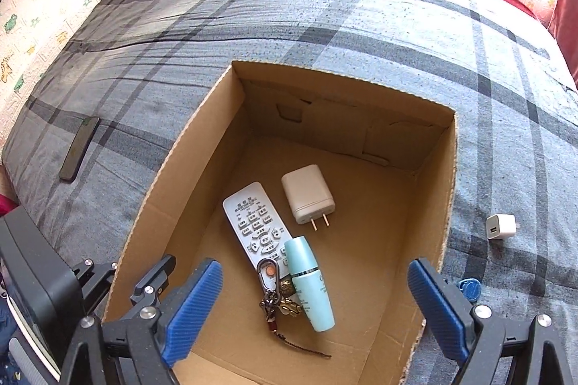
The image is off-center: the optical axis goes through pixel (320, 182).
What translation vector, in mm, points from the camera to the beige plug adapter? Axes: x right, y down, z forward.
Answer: (-9, 3, 243)
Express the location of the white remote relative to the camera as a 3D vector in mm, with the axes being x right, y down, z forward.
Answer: (-58, 30, 236)
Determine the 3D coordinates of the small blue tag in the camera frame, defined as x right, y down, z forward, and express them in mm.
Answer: (167, 106, 217)
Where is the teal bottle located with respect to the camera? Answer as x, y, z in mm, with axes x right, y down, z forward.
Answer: (-4, 80, 198)
